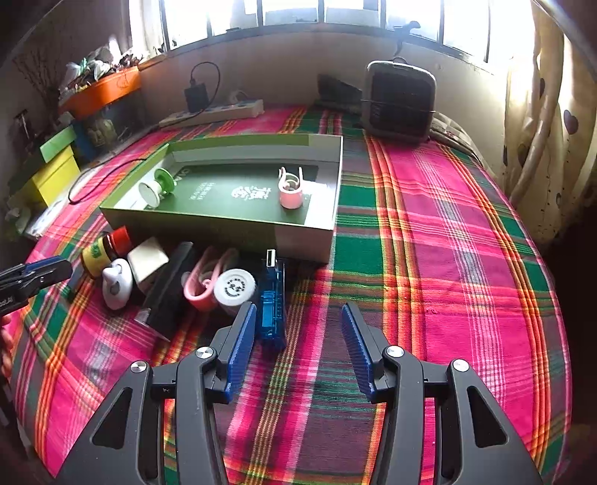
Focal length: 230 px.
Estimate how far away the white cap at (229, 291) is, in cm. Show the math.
Physical size: about 2.6 cm
Edges: (218, 302), (250, 273)
Apparent size = sqrt((250 - 218)^2 + (302 - 273)^2) = 43 px
Depth = focal length * physical size / apparent size = 230 * 2.6 / 43 = 13.9 cm
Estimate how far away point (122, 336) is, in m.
0.126
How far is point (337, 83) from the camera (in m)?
0.393
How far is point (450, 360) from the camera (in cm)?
11.0
